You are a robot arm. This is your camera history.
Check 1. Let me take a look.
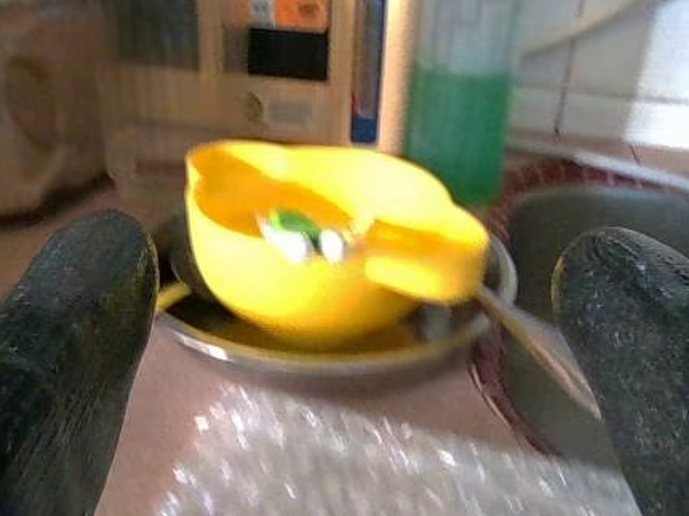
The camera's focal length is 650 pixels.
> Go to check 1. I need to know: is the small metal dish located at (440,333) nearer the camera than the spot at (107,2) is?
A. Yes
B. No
A
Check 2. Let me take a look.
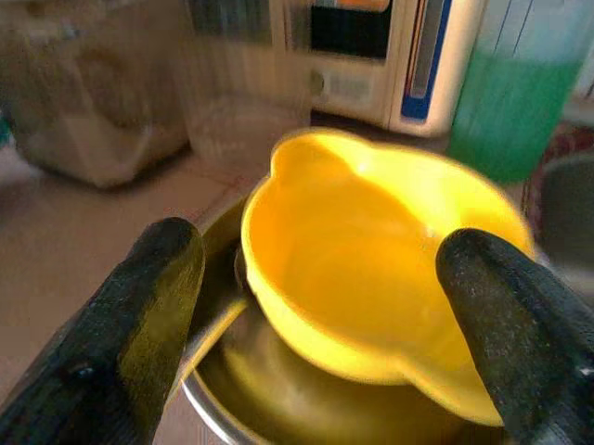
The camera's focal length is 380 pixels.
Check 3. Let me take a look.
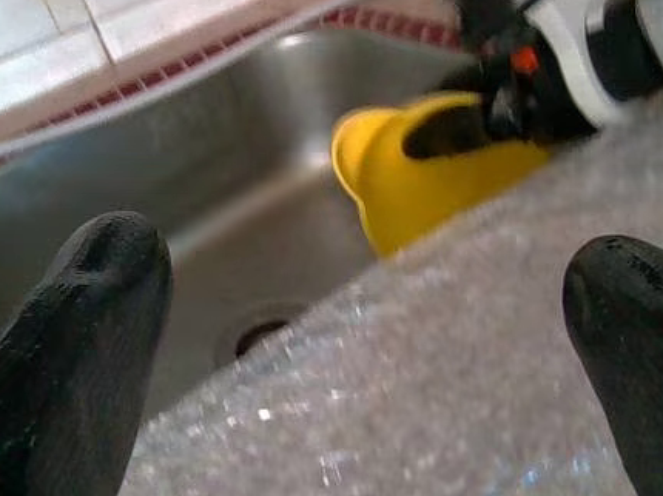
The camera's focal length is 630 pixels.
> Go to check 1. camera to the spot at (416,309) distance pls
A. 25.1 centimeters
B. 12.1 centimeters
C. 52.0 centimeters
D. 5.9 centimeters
A
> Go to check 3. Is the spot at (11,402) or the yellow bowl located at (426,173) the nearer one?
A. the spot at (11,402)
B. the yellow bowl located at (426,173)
A
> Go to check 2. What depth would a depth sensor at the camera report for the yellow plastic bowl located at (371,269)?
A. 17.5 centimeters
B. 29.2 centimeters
A
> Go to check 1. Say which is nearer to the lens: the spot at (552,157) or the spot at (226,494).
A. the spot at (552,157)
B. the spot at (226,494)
B
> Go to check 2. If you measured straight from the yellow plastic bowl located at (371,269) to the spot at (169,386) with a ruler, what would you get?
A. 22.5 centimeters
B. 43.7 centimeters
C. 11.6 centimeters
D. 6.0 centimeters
C
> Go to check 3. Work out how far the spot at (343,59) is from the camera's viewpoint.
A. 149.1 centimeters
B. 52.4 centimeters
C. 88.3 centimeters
B
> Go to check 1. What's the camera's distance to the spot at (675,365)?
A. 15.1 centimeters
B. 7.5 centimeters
B
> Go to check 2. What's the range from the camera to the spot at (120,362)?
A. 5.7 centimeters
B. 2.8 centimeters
A
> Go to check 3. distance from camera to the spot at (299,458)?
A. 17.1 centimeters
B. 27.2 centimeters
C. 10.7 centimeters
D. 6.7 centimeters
A
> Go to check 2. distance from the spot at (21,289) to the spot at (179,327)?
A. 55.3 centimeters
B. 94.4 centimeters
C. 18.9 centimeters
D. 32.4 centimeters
C
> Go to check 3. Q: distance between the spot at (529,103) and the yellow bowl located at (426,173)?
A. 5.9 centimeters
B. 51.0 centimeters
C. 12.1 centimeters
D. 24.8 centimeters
A
